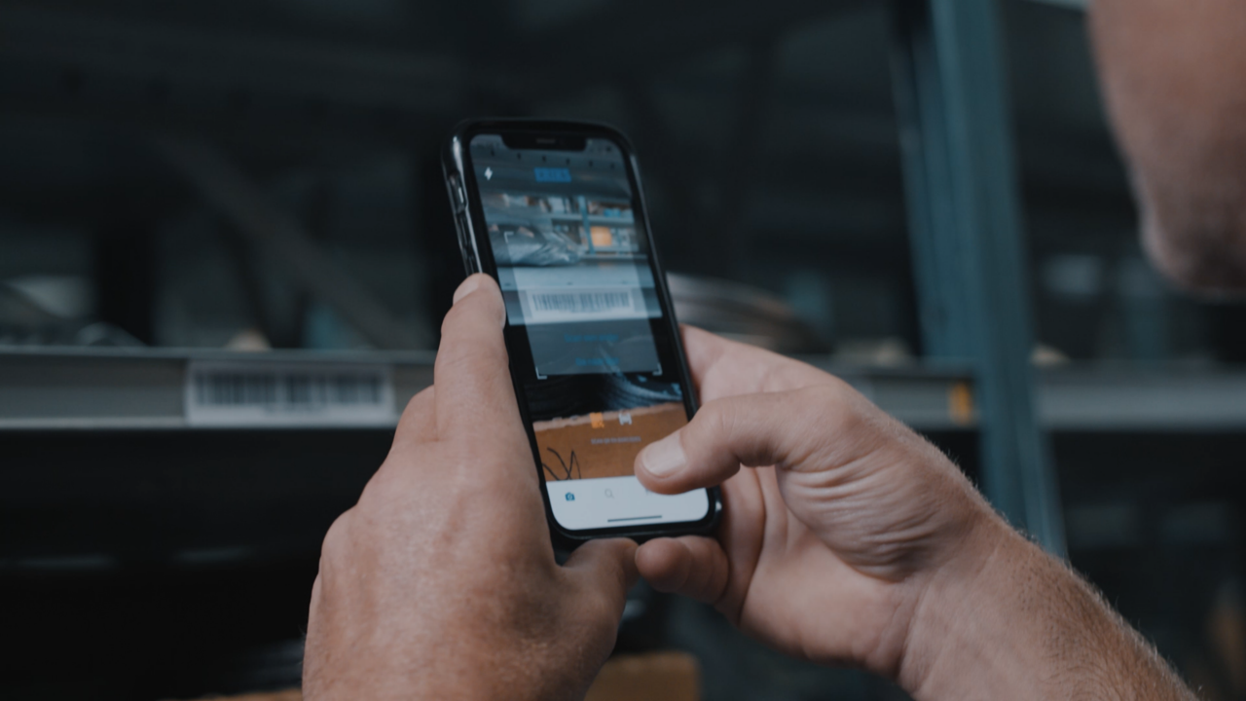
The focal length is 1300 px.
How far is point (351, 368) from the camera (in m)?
0.481
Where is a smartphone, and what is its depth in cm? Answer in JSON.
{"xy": [577, 318], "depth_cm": 44.3}
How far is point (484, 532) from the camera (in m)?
0.339
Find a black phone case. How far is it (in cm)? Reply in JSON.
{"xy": [486, 265], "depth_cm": 43.0}
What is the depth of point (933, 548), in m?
0.431
